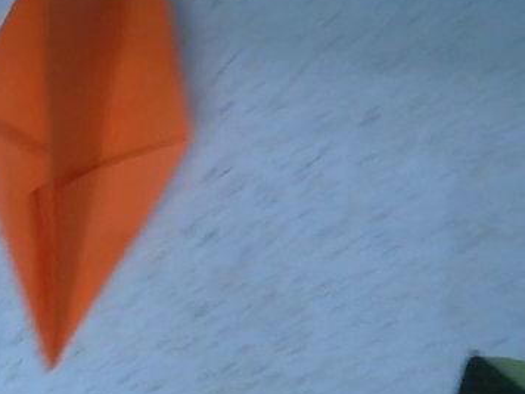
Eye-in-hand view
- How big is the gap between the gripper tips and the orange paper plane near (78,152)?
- 0.206 metres from the fingertips.
